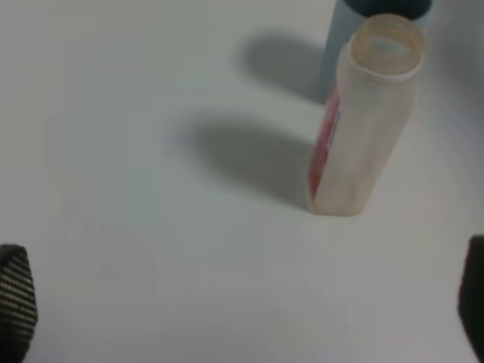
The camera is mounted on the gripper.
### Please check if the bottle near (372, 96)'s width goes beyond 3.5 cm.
yes

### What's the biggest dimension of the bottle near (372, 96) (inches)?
Looks like 5.7 in.

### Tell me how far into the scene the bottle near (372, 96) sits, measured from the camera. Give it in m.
It's 0.307 m away.

